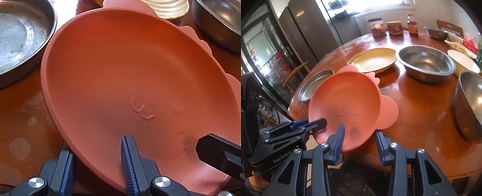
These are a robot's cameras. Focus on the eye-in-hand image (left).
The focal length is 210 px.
Which one's further back, the spot at 38,115 or the spot at 216,36? Tell me briefly.
Answer: The spot at 216,36 is farther.
Is the distance from the camera to the spot at 222,195 smaller than the distance from the camera to the spot at 52,66? Reply YES or NO.
Answer: YES.
In this picture, how far from the camera is the spot at 21,4? Tell me briefly.
Answer: Approximately 19.1 centimetres.
camera to the spot at 3,98 distance pls
Tell me briefly.
Answer: About 13.7 centimetres.
